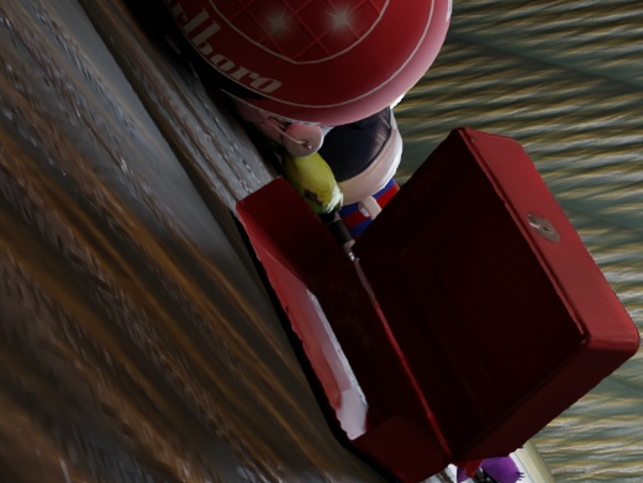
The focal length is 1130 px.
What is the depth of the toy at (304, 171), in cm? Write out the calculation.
Edge pixels: (279, 139), (340, 211)
True size ≈ 7.9 cm
Size in pixels = sqrt((340 - 279)^2 + (211 - 139)^2) = 94 px
Depth = focal length * true size / size in pixels = 1130 * 7.9 / 94 = 95.0 cm
